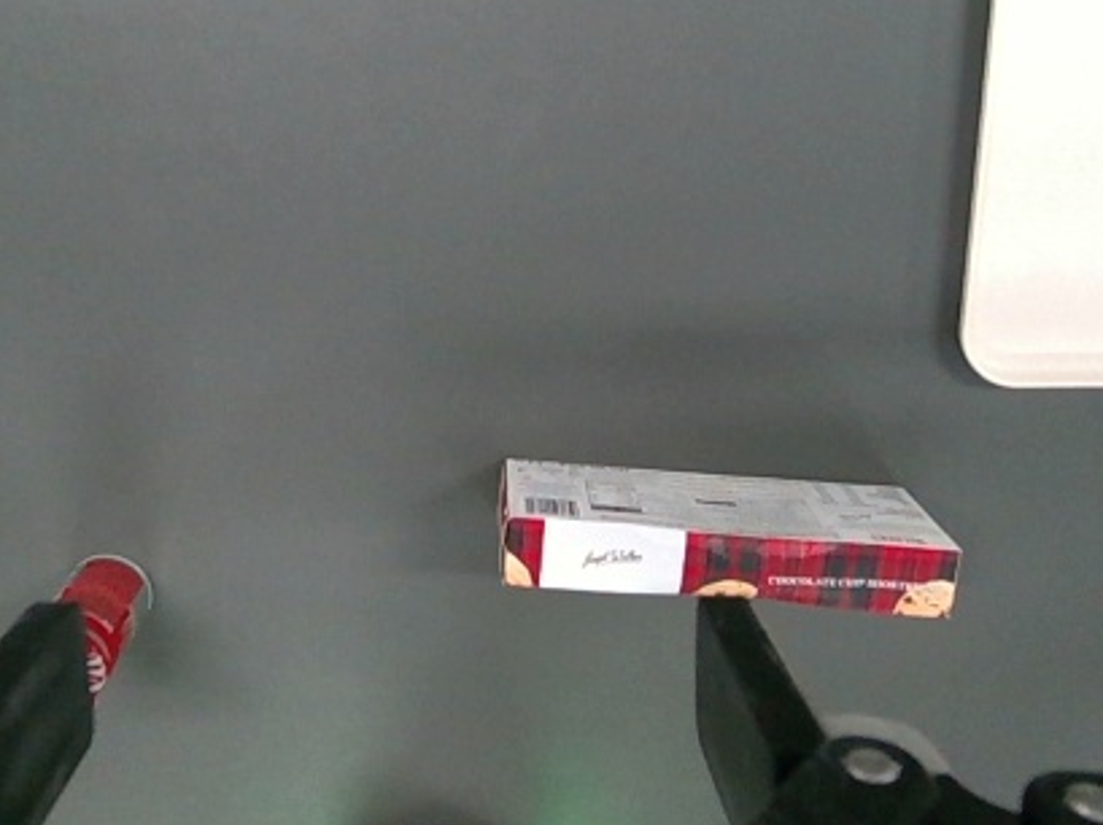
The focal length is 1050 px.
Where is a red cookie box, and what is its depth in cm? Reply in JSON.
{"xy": [726, 537], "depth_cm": 53.7}
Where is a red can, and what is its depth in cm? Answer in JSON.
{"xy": [106, 594], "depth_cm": 60.1}
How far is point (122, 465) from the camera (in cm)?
61.7
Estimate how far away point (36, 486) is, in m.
0.621
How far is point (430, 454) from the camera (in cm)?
61.3
